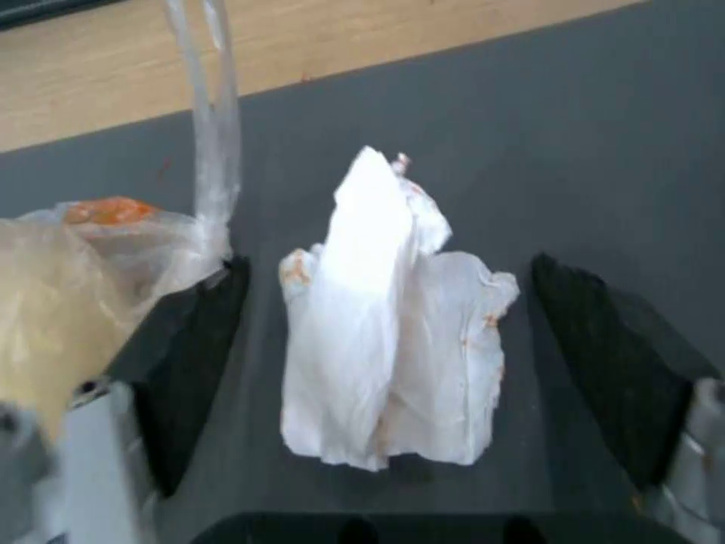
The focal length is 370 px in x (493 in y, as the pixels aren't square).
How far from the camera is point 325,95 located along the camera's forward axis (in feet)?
0.54

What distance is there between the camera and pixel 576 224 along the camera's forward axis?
12.2 centimetres

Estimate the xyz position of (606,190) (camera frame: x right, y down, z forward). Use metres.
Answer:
(0.084, -0.021, 0.125)

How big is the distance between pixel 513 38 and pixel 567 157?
6.1cm

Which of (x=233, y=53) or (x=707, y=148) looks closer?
(x=707, y=148)

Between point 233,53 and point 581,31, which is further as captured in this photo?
point 233,53

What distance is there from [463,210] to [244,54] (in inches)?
5.97

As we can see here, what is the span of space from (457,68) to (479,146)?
39mm

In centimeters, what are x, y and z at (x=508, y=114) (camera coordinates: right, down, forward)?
(5.9, -4.8, 14.8)

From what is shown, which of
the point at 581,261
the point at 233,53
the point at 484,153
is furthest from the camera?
the point at 233,53

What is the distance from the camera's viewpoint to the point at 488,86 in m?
0.16

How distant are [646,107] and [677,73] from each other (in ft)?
0.07

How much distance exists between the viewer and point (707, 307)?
10.4 centimetres

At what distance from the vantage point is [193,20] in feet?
0.82

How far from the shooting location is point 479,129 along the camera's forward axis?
0.481ft

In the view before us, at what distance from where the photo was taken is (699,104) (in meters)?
0.14

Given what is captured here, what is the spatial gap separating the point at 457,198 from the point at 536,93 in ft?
0.18

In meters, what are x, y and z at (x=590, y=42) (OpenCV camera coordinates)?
(0.101, -0.077, 0.162)

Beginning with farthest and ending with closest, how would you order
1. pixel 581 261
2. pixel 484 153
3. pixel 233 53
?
pixel 233 53
pixel 484 153
pixel 581 261

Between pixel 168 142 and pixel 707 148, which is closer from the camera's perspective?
pixel 707 148

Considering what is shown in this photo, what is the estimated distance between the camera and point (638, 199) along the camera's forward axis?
12.2cm

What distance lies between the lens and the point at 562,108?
14.6 cm
